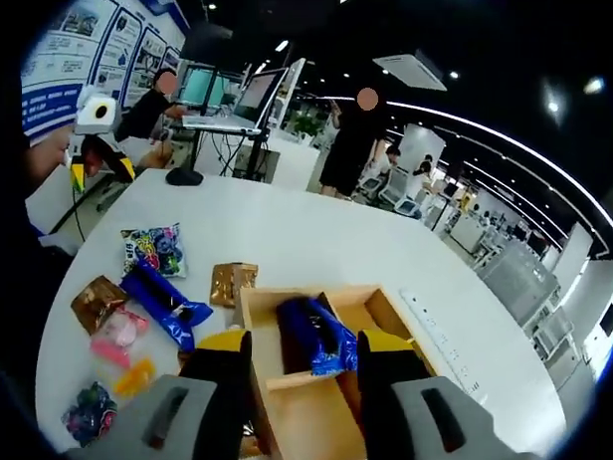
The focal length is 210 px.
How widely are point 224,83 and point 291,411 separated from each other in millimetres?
1750

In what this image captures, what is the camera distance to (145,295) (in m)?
0.155

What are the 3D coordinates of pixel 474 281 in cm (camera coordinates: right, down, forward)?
(63.4, 18.7, 58.7)

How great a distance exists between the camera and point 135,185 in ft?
1.210

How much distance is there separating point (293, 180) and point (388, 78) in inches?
134.07

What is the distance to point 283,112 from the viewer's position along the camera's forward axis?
2969 millimetres

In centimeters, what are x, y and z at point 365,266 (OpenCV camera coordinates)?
(12.3, 7.5, 41.9)

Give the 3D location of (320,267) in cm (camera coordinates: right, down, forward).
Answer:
(2.5, 6.6, 36.6)

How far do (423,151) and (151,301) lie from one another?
5916mm

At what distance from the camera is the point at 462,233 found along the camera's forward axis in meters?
4.035

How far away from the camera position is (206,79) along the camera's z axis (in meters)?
1.066

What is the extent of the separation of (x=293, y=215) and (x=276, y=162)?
5.105 feet

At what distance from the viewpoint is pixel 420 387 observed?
4.7 centimetres

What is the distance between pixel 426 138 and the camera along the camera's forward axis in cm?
450.4

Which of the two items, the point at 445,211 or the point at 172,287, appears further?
the point at 445,211

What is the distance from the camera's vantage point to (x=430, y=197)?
2.904m

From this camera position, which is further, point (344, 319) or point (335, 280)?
point (335, 280)

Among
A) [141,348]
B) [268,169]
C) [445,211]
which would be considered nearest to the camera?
[141,348]

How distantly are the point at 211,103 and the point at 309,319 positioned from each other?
1.612 meters

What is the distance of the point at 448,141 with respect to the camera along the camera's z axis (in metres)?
4.283

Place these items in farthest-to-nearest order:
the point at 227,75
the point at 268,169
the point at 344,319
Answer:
the point at 268,169
the point at 227,75
the point at 344,319

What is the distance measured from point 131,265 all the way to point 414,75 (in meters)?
3.601

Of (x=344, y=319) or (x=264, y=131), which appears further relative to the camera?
(x=264, y=131)
